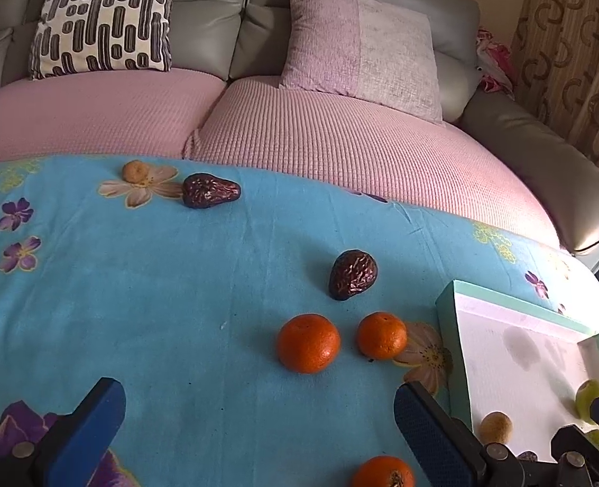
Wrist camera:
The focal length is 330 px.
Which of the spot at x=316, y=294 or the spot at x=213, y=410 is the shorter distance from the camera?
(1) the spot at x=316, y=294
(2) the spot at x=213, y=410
2
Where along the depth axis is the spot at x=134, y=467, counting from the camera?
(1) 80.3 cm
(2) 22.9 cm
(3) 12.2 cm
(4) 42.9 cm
3
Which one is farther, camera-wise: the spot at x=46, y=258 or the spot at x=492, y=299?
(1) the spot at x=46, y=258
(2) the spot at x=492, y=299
2
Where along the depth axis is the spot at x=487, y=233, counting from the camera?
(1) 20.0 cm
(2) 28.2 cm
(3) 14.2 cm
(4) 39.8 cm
4
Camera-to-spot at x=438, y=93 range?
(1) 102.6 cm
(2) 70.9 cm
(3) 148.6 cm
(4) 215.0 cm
2
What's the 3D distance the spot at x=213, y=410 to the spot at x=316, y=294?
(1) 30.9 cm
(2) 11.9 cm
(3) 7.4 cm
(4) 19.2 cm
2
